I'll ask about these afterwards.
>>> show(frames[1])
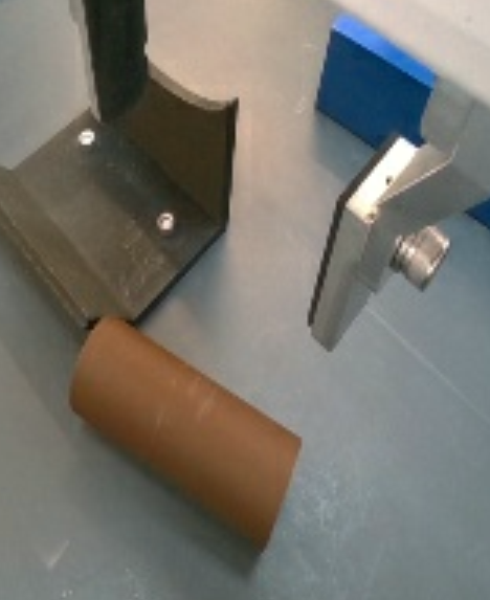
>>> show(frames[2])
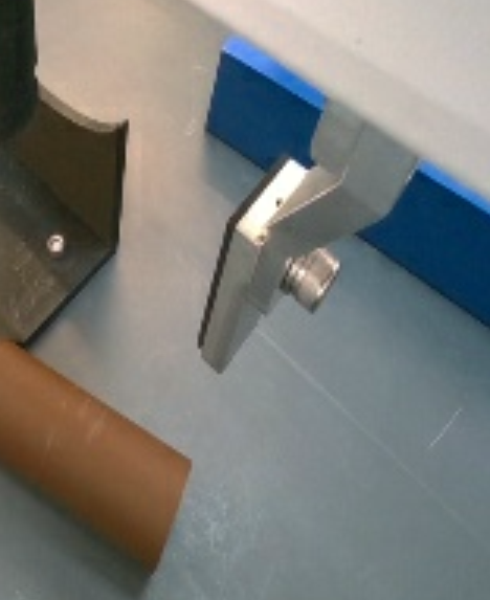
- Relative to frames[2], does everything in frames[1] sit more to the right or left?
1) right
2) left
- 1)
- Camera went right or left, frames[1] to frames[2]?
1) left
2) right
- 2)
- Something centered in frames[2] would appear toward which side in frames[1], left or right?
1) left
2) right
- 2)
